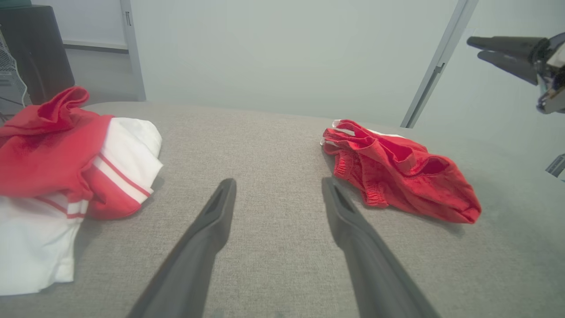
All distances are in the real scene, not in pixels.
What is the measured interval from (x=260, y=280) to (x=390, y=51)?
0.798m

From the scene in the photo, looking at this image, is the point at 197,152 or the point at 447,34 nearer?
the point at 197,152

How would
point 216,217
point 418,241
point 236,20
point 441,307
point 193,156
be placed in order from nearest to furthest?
point 216,217 → point 441,307 → point 418,241 → point 193,156 → point 236,20

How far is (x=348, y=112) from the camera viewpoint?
812mm

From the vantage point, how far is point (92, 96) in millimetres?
1311

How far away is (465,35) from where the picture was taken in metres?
0.669

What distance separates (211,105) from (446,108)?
0.907m

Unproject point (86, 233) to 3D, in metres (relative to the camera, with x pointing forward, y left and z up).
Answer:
(0.184, 0.171, -0.056)

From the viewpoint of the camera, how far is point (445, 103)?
0.824 metres

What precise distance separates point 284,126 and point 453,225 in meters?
0.296

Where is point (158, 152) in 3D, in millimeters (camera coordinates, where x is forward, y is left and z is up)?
(277, 158, 23)

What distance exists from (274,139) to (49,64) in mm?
1487

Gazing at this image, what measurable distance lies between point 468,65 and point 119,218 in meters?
1.067

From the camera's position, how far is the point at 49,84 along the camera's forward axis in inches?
42.23

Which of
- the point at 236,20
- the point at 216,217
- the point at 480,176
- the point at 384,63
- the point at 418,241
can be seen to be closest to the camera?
the point at 216,217

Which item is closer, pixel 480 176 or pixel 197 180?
pixel 197 180

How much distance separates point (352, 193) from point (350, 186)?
0.52 inches

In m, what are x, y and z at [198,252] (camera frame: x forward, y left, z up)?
(0.069, 0.027, -0.026)

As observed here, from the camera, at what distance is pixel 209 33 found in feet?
2.062

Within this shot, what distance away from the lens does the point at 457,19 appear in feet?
2.125

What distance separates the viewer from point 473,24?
2.159 feet

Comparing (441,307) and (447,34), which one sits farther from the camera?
(447,34)

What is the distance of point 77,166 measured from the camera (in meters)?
0.167
